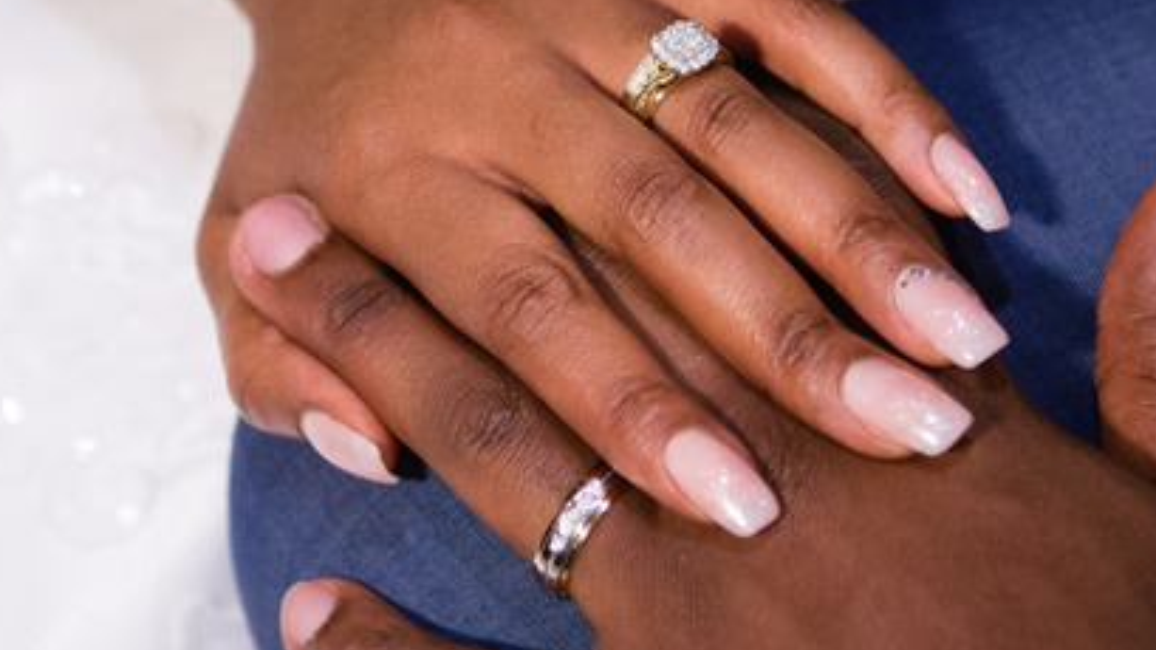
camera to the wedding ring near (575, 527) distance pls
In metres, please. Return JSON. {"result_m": 0.321}
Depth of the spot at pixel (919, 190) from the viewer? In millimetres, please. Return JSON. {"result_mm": 335}
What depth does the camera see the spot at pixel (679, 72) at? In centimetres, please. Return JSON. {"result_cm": 34.1}
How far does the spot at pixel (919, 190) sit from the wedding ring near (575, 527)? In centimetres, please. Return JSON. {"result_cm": 7.7}
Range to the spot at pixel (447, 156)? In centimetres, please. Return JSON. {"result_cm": 34.3}
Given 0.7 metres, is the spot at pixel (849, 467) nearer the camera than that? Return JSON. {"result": true}
